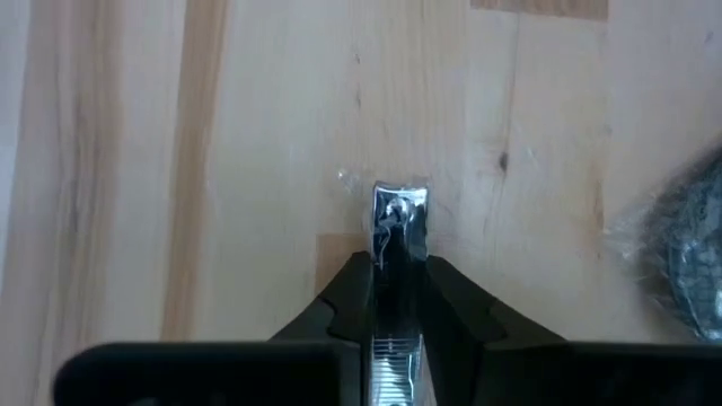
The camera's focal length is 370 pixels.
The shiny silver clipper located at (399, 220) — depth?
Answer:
97 mm
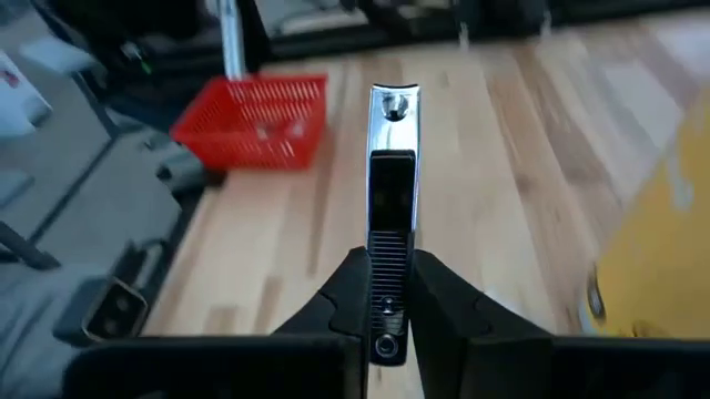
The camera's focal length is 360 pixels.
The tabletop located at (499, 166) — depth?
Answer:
350 mm
